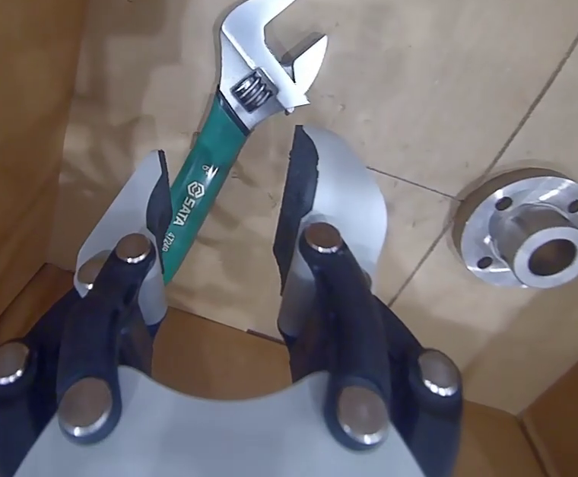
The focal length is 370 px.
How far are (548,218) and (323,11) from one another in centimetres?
11.4

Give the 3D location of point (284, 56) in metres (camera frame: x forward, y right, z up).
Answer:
(0.123, -0.002, 0.065)

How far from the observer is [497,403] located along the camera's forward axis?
0.777 ft

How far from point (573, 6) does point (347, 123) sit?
3.36 inches

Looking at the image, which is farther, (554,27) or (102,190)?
(102,190)

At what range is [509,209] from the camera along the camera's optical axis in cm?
15.5

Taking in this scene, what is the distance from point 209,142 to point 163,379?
10.6 centimetres

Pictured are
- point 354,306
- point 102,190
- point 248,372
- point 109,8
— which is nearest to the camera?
point 354,306

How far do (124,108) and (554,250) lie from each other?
7.00 inches

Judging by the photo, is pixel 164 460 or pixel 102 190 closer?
pixel 164 460

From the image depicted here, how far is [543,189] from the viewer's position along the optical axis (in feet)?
0.491

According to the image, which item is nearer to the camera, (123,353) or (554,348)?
(123,353)

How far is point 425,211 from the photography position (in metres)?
0.164

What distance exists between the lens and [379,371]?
7.2cm

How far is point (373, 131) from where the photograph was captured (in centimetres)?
14.2

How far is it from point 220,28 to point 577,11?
124 millimetres

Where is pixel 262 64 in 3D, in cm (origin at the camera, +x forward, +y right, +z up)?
(12.1, -0.9, 6.1)

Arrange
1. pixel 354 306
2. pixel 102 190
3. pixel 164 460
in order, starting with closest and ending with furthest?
1. pixel 164 460
2. pixel 354 306
3. pixel 102 190

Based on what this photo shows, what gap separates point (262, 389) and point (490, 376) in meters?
0.125

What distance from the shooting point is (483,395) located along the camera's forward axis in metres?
0.233

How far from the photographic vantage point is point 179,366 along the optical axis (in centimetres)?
17.6

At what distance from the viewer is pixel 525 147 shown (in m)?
0.147

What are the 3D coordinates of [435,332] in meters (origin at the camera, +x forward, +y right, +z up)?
(0.205, 0.072, -0.046)
